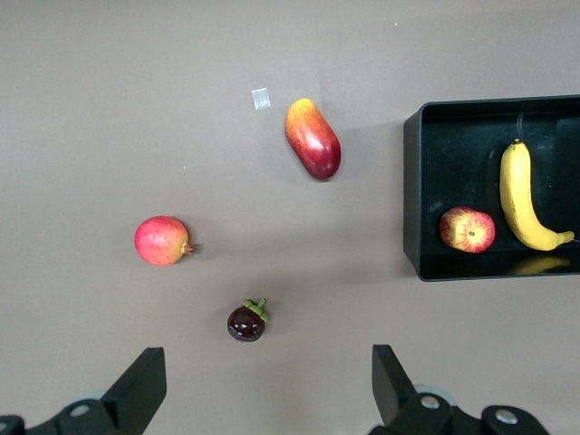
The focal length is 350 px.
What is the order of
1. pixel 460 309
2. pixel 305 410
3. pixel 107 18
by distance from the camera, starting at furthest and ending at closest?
pixel 305 410, pixel 460 309, pixel 107 18

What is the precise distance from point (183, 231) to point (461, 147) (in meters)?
0.457

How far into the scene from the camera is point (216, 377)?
63.2cm

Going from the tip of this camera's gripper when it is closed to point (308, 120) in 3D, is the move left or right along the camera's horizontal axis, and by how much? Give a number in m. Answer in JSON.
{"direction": "right", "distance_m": 0.033}

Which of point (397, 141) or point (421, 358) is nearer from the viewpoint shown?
point (397, 141)

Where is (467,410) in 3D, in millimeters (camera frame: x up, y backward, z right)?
(-347, -638, 319)

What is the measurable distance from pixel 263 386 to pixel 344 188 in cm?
38.4

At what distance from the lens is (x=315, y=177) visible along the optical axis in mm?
529

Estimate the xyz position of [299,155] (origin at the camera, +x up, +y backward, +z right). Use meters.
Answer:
(0.097, -0.515, 0.010)

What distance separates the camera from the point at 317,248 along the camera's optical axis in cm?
58.2

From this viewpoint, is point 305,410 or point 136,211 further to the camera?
point 305,410

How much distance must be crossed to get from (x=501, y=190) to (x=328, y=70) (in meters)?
0.331

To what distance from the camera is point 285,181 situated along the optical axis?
0.561 meters

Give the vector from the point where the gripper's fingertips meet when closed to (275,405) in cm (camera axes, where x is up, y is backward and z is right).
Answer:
(-27.6, -47.7, -2.2)

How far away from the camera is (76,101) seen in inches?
21.42

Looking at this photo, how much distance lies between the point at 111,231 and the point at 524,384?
77.1cm

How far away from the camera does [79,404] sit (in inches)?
4.14

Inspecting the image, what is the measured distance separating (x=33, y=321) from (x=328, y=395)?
0.542 m

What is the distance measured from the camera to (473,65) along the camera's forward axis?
1.734 feet

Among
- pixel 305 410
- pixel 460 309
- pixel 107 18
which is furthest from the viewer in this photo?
pixel 305 410

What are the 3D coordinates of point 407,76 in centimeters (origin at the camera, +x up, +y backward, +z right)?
(22.1, -53.2, 17.5)

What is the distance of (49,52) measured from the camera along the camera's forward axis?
0.531 meters

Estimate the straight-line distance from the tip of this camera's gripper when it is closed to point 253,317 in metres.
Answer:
0.410

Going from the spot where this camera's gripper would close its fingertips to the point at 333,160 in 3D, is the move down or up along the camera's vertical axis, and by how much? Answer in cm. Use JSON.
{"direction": "up", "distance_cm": 15.0}

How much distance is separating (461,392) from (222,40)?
0.722 metres

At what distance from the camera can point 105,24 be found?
1.714 ft

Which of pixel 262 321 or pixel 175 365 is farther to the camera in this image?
pixel 175 365
